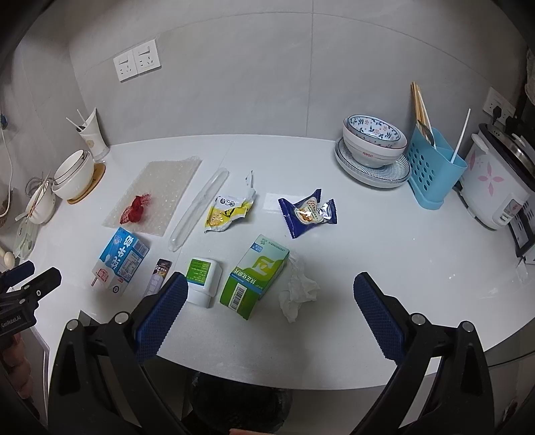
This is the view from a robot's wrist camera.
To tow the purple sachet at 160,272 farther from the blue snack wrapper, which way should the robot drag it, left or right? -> left
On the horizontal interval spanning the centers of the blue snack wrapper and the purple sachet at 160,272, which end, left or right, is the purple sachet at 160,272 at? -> left
